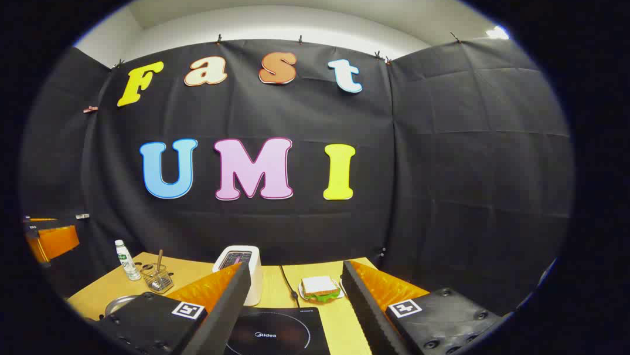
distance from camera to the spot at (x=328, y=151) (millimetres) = 932
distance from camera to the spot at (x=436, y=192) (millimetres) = 816
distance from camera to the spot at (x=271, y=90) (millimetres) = 834
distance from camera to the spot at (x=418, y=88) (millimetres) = 871
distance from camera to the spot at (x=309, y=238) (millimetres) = 919
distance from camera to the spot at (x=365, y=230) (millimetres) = 1022
